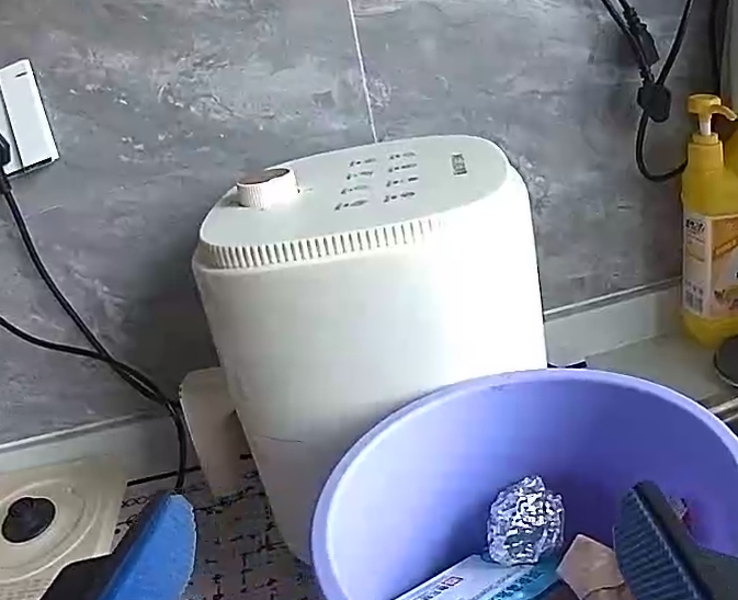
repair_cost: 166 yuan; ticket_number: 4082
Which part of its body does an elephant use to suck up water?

Its trunk

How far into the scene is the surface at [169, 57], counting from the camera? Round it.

20 inches

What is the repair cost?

166 yuan

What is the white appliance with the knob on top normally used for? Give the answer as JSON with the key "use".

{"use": "cooking food with hot air"}

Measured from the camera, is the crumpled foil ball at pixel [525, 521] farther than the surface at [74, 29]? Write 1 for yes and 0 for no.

0

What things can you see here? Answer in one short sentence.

I can see a white air fryer, a purple bin with crumpled foil in it, a yellow pump bottle, black cords and a grey wall.

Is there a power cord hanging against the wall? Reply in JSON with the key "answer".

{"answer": "yes"}

